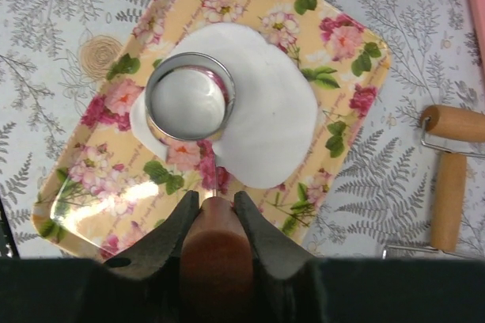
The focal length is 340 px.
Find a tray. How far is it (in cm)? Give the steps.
Location: (113, 189)
Edge pixels: (101, 74), (326, 192)
Apparent span = √((326 − 101)² + (192 − 74)²) = 254 px
True span ≈ 21.9 cm
Depth = focal length × true span ÷ apparent span = 340 × 21.9 ÷ 254 = 29.3 cm
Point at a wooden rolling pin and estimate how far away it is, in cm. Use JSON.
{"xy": [460, 124], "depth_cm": 31.0}
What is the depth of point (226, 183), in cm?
30.2
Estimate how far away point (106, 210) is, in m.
0.290
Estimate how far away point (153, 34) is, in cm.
29.8
